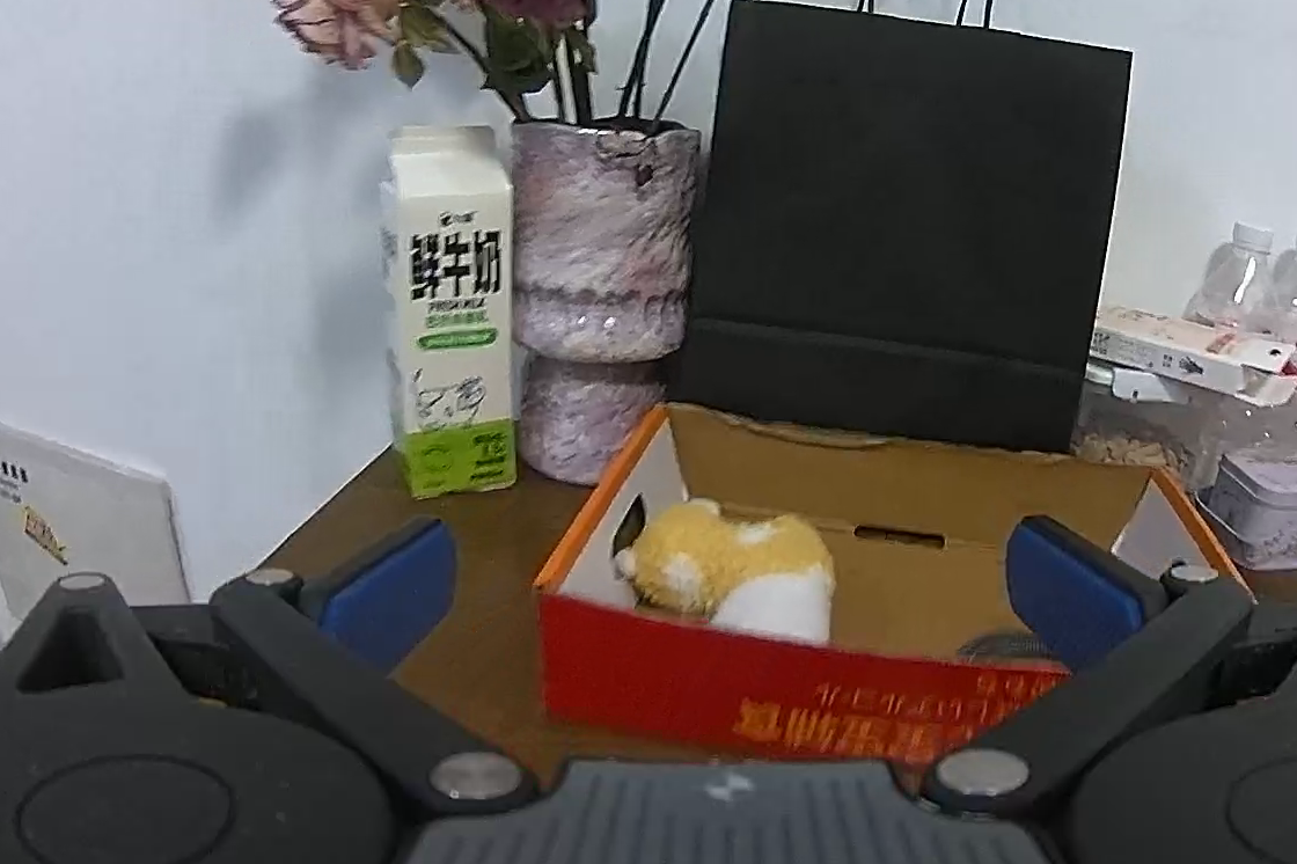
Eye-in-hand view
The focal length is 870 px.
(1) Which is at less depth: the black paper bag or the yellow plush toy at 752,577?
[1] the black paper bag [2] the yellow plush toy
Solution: [2] the yellow plush toy
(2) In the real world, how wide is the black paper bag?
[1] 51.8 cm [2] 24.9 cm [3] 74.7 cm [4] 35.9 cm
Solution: [2] 24.9 cm
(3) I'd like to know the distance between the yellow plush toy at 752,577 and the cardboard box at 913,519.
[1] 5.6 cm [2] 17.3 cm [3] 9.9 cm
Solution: [2] 17.3 cm
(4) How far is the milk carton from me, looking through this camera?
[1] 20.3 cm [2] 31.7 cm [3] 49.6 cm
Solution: [3] 49.6 cm
